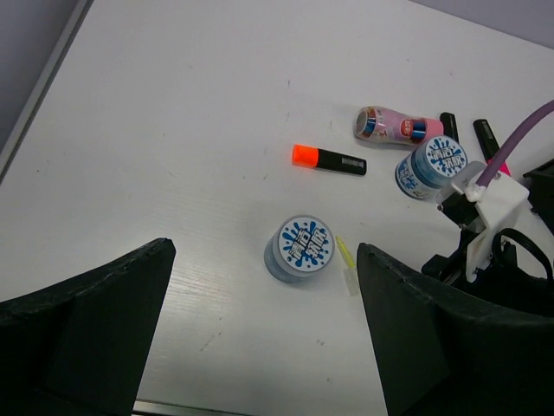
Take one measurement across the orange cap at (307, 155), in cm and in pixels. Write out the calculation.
Physical size ≈ 3.3 cm
Endpoints: (293, 153), (318, 158)
Apparent size = √((318 - 293)² + (158 - 153)²) = 25 px
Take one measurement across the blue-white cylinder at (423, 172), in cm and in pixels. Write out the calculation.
Physical size ≈ 9.2 cm
Endpoints: (403, 192), (456, 142)
Apparent size = √((456 - 403)² + (192 - 142)²) = 73 px
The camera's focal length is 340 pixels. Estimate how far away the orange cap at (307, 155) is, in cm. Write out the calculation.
Distance from the camera = focal length · physical size / apparent size = 340 · 3.3 / 25 = 44.9 cm
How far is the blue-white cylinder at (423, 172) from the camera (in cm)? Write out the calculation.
Distance from the camera = focal length · physical size / apparent size = 340 · 9.2 / 73 = 42.8 cm
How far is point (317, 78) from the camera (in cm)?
51.5
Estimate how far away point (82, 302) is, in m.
0.082
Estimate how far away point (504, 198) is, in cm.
23.5
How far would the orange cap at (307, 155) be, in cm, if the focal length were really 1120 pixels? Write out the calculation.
Distance from the camera = focal length · physical size / apparent size = 1120 · 3.3 / 25 = 147.8 cm
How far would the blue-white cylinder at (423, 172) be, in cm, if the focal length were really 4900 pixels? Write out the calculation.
Distance from the camera = focal length · physical size / apparent size = 4900 · 9.2 / 73 = 617.5 cm
